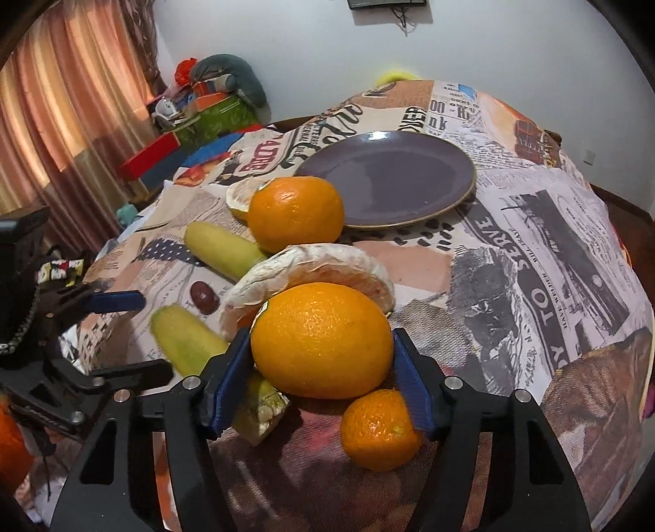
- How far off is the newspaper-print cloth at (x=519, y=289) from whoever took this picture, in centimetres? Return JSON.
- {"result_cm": 13.1}
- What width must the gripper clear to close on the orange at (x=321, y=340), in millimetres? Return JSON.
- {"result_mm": 57}
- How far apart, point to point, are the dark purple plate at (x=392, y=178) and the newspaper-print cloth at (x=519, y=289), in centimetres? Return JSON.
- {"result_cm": 17.0}
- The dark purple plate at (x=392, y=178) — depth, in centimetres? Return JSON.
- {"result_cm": 24.6}
